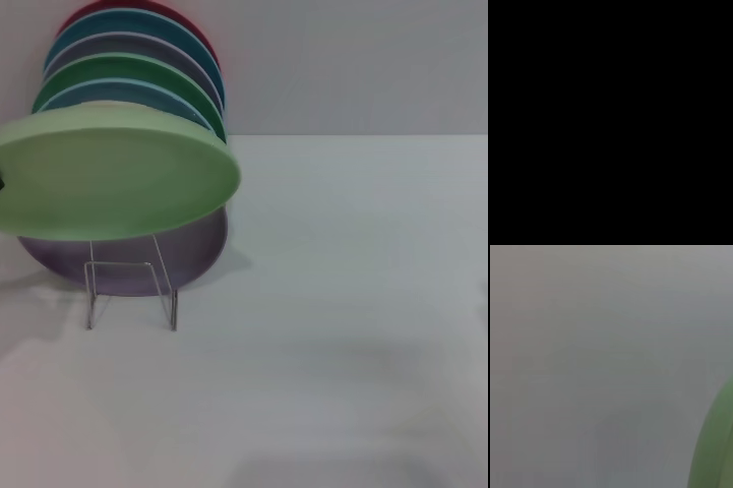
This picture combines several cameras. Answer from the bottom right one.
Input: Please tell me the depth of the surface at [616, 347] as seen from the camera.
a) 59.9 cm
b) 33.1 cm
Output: a) 59.9 cm
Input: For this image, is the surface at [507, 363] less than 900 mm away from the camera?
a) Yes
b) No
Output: a) Yes
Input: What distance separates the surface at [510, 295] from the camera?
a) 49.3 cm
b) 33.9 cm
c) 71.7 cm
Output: a) 49.3 cm
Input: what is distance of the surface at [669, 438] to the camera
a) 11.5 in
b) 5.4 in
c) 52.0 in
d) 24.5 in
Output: d) 24.5 in
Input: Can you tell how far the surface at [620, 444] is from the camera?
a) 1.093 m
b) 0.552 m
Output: b) 0.552 m
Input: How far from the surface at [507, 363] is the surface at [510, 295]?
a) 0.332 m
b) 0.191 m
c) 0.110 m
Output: c) 0.110 m
